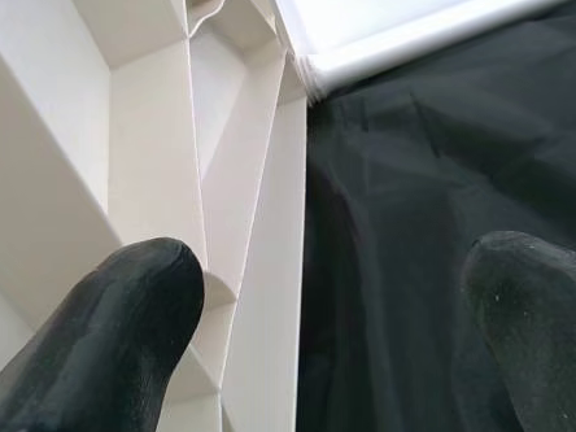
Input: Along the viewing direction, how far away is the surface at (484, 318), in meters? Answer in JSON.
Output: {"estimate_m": 0.098}
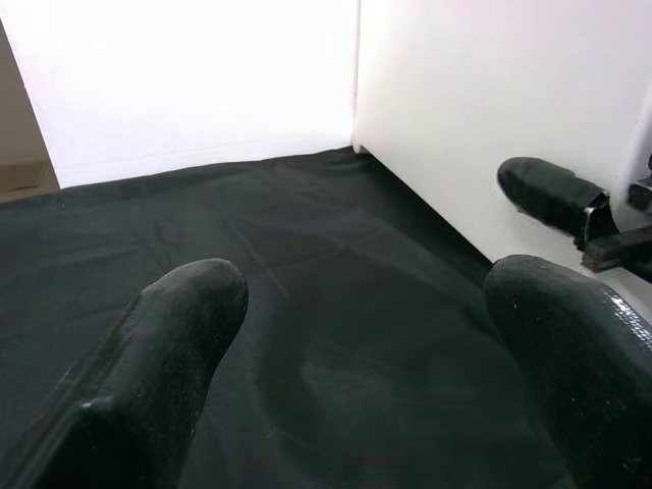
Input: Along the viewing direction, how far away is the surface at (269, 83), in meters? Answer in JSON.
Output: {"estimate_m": 0.512}
